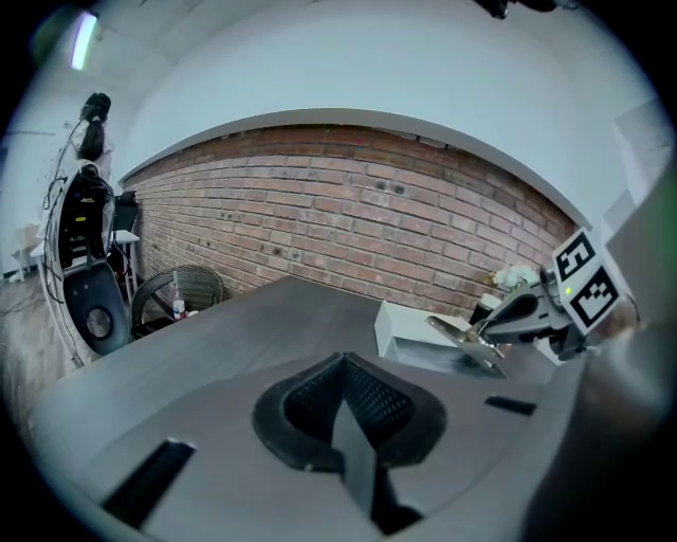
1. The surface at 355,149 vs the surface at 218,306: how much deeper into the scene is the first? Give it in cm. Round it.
22 centimetres
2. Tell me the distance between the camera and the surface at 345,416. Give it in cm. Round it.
18 centimetres
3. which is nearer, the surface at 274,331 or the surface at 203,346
the surface at 203,346
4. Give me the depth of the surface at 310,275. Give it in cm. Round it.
68 centimetres
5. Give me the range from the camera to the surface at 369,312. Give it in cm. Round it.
51 centimetres
